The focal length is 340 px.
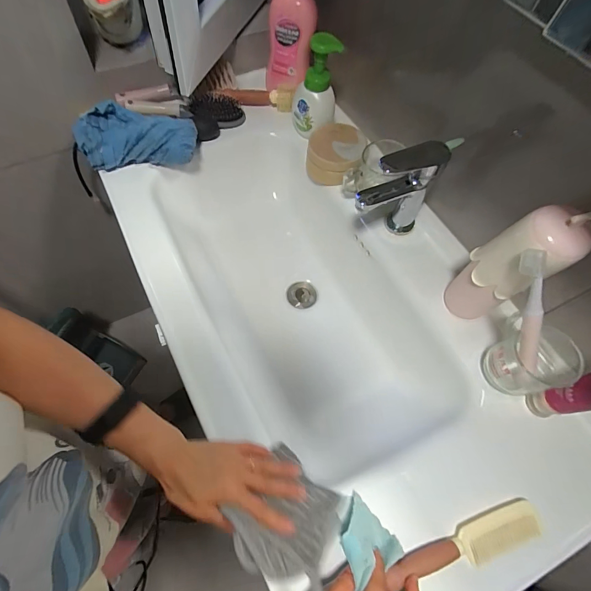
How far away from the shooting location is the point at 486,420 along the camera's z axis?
1.587 ft

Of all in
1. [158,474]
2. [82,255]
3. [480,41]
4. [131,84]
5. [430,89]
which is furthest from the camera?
[82,255]

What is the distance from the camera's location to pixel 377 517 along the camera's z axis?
0.408m

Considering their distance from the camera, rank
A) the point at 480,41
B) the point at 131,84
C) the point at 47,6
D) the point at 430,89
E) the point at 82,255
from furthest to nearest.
the point at 82,255
the point at 480,41
the point at 430,89
the point at 131,84
the point at 47,6

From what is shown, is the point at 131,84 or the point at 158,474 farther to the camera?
the point at 131,84

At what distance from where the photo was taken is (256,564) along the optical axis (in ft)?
1.022

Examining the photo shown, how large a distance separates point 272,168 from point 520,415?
60.8 centimetres

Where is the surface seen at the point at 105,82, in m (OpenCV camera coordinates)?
(-0.364, -0.402, 0.639)

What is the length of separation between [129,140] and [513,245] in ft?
2.017

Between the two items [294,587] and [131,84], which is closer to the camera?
[294,587]

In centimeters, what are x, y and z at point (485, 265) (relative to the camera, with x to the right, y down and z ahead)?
(24.0, -3.5, 46.6)

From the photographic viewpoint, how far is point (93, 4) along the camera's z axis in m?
0.557

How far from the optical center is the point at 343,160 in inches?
25.39

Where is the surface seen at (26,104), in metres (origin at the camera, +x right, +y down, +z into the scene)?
(-0.509, -0.358, 0.615)

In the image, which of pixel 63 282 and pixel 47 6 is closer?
pixel 47 6

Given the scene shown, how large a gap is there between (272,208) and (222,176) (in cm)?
11.9

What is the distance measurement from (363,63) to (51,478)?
799mm

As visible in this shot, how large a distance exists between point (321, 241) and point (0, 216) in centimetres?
78.5

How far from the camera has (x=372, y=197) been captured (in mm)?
519

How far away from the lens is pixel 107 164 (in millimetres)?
599

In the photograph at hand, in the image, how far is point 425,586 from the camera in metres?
0.386

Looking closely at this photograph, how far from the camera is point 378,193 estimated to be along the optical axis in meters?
0.523

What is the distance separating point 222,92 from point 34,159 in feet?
1.388
